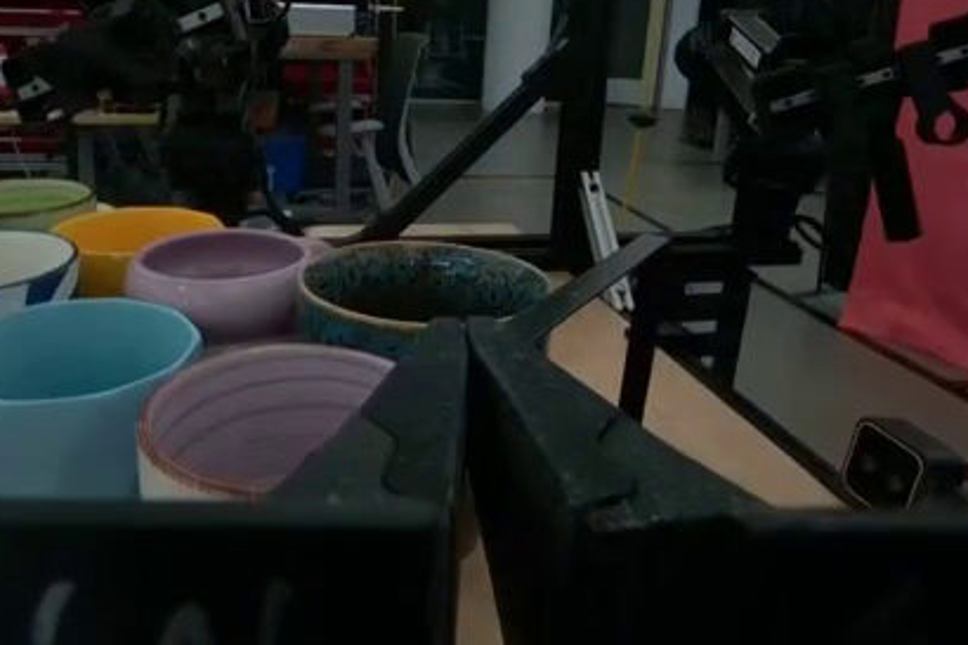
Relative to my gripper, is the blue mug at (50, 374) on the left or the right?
Left

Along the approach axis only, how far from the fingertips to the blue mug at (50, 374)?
About 163 millimeters

